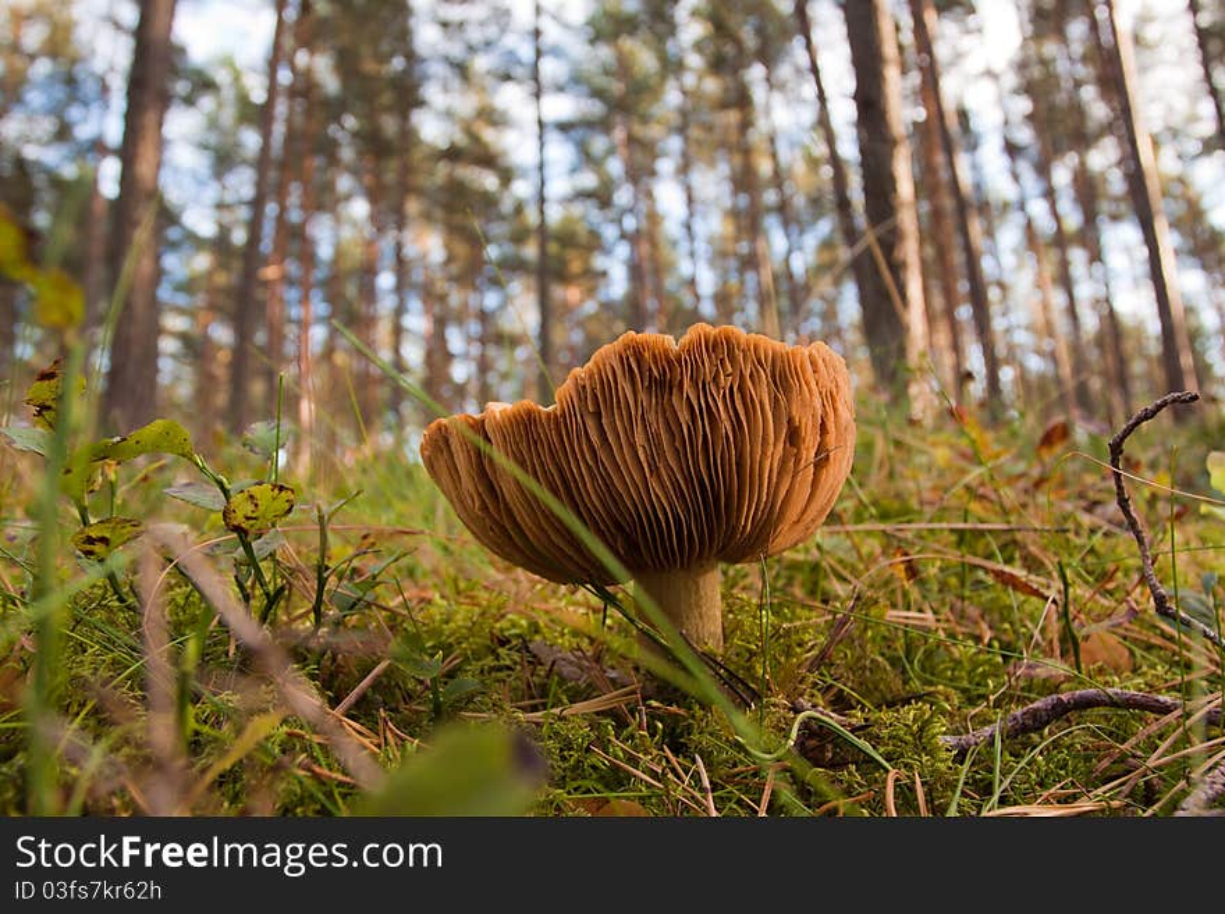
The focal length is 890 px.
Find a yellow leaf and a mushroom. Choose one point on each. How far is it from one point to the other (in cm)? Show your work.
Yellow leaf: pixel (48, 394), depth: about 16.4 cm
Mushroom: pixel (659, 462), depth: about 18.3 cm
Difference in the image plane: about 11.4 cm
Depth difference = 18.3 - 16.4 = 1.9 cm
Distance = sqrt(difference in the image plane^2 + depth difference^2) = sqrt(11.4^2 + 1.9^2) = 11.6 cm
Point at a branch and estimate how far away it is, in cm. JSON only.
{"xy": [1065, 708], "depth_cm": 17.5}
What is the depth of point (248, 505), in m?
0.165
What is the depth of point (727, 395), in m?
0.180
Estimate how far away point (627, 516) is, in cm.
19.4
